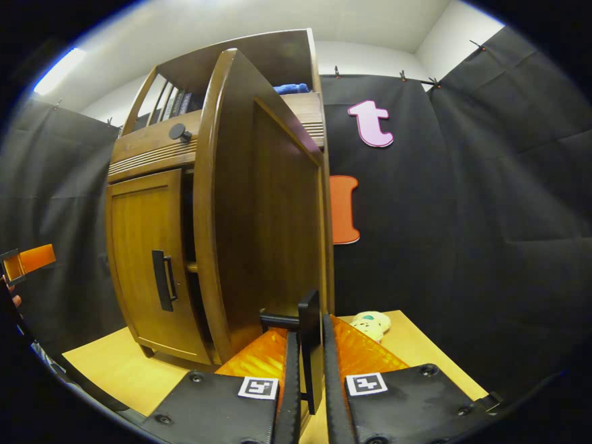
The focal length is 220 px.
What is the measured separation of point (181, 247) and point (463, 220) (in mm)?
1063

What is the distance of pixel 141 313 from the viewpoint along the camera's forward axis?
414mm

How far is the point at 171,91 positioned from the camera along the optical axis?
2.135 feet

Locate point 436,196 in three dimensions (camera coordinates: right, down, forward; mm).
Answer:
(641, -139, 832)

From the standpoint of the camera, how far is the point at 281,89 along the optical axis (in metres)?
0.41

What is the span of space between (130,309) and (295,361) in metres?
0.61

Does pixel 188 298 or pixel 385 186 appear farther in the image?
pixel 385 186

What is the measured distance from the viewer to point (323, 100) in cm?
92.1

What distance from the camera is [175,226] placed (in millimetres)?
401

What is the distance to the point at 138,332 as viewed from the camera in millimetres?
420

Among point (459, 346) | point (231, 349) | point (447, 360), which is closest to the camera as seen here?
point (231, 349)

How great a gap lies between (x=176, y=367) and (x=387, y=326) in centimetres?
71.5

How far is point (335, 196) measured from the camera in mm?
877

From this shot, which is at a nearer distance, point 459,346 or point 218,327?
point 218,327

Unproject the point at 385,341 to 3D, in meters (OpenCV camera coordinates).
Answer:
(0.298, 0.453, 0.573)

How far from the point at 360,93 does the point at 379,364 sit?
1230mm

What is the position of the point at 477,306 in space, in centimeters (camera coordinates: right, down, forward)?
(79.1, 41.7, 62.2)

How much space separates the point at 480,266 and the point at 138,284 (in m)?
1.21

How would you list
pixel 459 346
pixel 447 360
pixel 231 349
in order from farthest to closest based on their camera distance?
pixel 459 346
pixel 447 360
pixel 231 349

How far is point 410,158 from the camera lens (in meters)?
0.86

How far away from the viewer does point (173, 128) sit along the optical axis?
0.36 meters

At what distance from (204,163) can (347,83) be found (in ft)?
3.93
